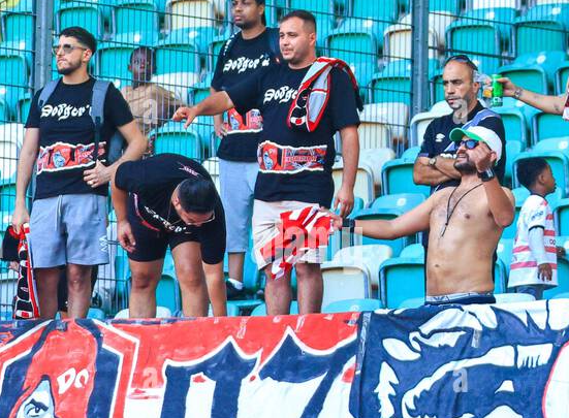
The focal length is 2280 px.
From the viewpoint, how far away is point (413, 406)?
34.4 ft

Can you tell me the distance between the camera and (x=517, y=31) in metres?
15.8

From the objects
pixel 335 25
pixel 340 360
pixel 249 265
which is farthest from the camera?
pixel 335 25

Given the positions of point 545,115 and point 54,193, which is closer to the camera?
point 54,193

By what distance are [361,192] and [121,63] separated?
92.4 inches

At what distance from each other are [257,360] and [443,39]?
5.32 metres

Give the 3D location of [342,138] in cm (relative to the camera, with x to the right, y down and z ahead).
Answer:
(30, -36, 1183)

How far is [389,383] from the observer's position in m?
10.6

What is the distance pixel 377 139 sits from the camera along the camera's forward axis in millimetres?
15375

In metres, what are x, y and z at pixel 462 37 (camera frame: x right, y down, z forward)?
(1.23, -1.19, 15.81)

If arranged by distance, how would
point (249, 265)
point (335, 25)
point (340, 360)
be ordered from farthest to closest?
point (335, 25) → point (249, 265) → point (340, 360)

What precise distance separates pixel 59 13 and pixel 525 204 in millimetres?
4393

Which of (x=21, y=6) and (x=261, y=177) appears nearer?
(x=261, y=177)

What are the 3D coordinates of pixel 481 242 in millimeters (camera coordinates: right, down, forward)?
(963, 161, 11118)

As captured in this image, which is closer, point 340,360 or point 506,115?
point 340,360

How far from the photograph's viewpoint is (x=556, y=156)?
1359 cm

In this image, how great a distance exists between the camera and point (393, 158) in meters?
14.9

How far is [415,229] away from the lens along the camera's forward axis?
11459 mm

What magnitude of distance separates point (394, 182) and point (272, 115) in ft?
8.39

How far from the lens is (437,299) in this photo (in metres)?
11.0

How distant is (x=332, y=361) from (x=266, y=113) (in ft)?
5.85

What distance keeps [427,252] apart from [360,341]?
847mm

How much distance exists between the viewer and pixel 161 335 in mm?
11381
